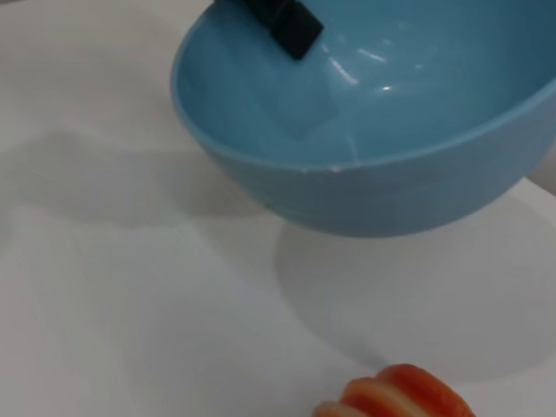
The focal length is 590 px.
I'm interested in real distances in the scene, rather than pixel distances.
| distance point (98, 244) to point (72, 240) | 1.4 cm |
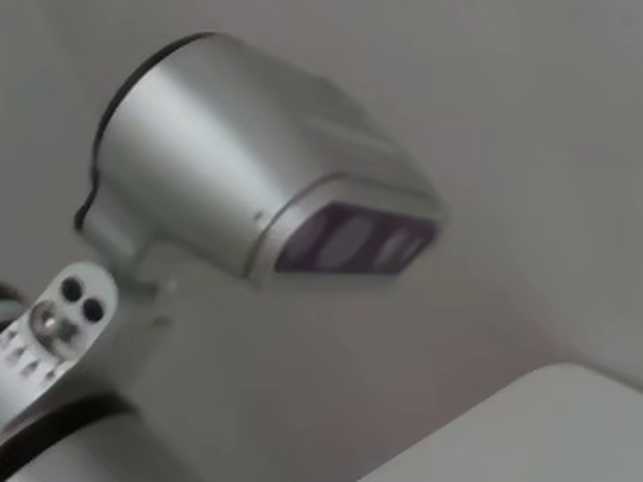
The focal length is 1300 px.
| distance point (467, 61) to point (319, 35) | 16.4 cm |
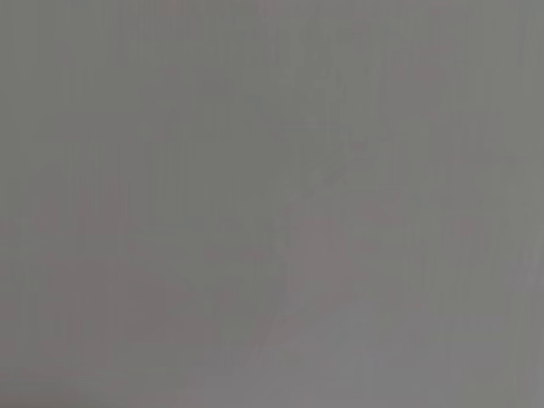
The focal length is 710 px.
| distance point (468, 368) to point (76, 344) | 18.9 cm |
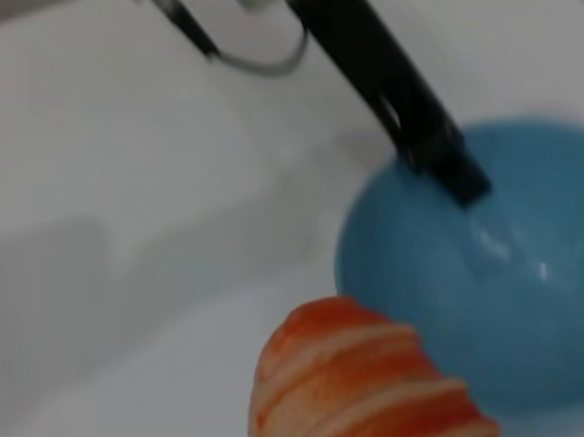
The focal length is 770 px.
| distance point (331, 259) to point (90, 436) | 16.1 cm |
